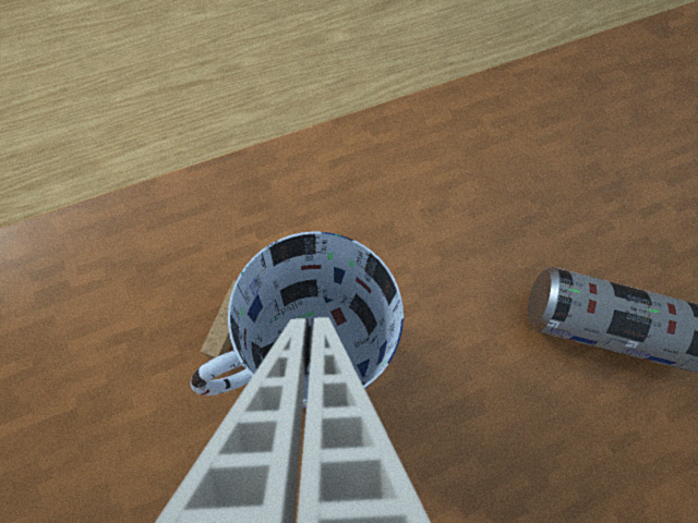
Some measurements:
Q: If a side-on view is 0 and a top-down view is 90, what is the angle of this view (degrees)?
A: 70 deg
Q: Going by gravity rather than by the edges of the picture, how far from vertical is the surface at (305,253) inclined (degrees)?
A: 1 deg
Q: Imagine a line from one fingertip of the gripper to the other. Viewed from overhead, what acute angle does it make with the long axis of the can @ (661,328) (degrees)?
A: 17 deg
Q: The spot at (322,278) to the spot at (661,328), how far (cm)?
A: 25.4 centimetres
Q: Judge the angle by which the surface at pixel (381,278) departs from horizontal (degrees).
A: 90 deg
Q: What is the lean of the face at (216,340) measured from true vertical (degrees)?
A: 89 deg
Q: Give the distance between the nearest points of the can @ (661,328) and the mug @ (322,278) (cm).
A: 12.4 centimetres
